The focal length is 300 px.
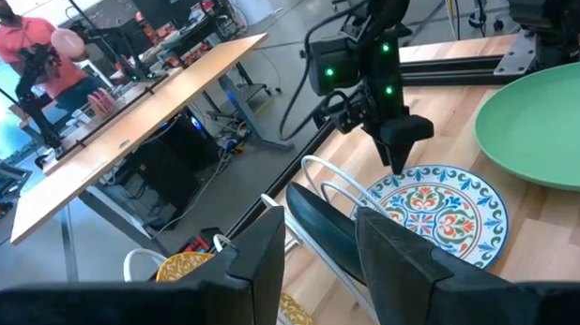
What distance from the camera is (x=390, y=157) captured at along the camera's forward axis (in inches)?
18.09

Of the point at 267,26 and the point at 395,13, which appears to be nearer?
the point at 395,13

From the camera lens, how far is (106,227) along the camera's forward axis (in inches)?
112.10

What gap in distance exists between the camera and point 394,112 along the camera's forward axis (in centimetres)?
43.4

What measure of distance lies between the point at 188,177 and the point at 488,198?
234.9 cm

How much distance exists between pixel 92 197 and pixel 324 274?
6.233 ft

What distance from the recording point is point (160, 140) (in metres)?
2.368

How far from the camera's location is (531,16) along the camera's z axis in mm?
446

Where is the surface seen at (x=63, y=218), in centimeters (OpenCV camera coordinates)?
(-263.4, 65.4, 352.0)

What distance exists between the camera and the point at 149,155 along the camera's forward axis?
2207 millimetres

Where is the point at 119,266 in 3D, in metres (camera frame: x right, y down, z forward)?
(-1.274, 0.779, 2.262)

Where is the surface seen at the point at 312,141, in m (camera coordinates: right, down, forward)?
(0.052, -0.046, 0.684)

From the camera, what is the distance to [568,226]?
1.107 ft

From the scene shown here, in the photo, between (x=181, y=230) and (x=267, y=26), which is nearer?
(x=181, y=230)

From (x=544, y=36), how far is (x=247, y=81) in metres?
3.144

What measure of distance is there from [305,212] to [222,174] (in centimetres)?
233.1

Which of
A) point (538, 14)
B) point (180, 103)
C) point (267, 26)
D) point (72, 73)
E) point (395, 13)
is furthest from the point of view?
point (267, 26)

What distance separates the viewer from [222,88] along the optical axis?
2.266m

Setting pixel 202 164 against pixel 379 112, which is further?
pixel 202 164

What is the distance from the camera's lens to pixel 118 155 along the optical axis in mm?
1622

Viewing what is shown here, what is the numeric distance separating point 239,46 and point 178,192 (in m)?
1.197

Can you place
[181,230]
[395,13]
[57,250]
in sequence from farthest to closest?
[57,250] → [181,230] → [395,13]

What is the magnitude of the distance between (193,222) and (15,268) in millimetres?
2379
